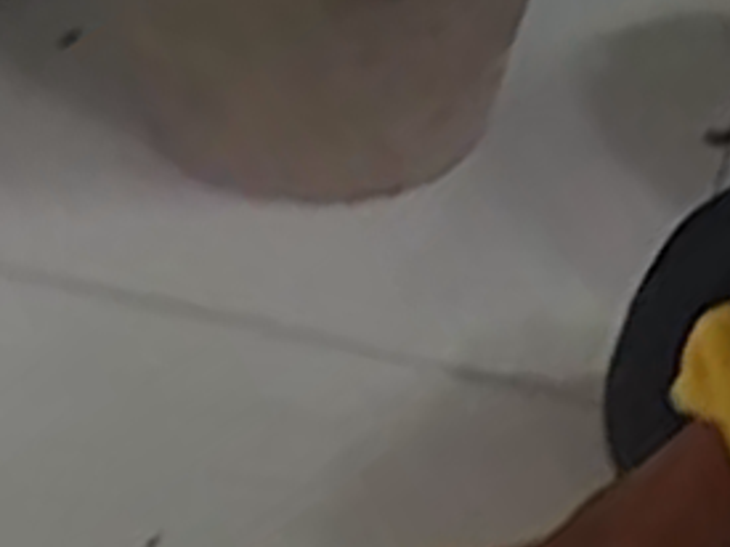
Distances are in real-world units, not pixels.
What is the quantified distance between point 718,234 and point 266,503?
0.627ft

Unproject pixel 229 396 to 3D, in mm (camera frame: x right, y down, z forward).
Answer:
(-53, 48, 695)

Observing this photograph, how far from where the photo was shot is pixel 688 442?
1.507ft

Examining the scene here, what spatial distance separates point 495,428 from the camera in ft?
2.22

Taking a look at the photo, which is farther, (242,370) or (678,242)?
(242,370)

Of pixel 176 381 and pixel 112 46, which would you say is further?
pixel 112 46

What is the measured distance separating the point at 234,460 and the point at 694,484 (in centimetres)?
25.8

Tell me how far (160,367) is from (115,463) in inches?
1.98

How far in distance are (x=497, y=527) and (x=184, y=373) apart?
0.454 feet

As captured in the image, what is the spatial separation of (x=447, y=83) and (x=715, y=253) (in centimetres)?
20.4

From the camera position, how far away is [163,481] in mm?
658

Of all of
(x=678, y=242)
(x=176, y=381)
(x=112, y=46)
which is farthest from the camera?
(x=112, y=46)

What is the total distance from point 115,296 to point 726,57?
35.0cm

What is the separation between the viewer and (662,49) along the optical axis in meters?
0.90

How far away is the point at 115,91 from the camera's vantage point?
902mm

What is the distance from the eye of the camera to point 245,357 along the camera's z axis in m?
0.71

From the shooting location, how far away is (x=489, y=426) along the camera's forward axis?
67.9 cm

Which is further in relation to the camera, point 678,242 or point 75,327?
point 75,327

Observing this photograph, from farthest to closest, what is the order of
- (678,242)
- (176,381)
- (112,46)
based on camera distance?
(112,46) > (176,381) > (678,242)

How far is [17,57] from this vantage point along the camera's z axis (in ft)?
2.89

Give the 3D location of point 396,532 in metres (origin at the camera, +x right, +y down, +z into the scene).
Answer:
(0.012, 0.095, 0.656)

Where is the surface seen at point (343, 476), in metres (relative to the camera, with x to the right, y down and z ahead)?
(-0.008, 0.075, 0.664)

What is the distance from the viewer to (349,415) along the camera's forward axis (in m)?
0.69
